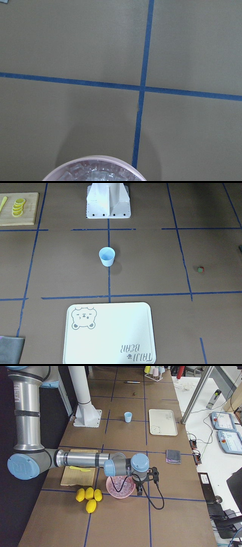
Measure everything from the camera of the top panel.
checking depth order, the single ice seen at (95, 174) or point (35, 149) nearer the camera? Tell me briefly.
Closer: the single ice seen at (95, 174)

Camera-to-point (98, 65) range? Tell me briefly.
About 354 millimeters.

Between point (35, 149) and point (205, 106), how far is it? Tell me briefly.
My estimate is 346 millimeters.

Tell me how far it is between the single ice seen at (95, 174) and point (225, 152). Tell me briefly.
Roughly 241 millimeters in a straight line.

Is the gap between the camera and point (225, 152) smaller than 200 millimeters?
no

Tell me the distance from the viewpoint to point (149, 103). Tell me briefly.
Close to 341 millimeters.

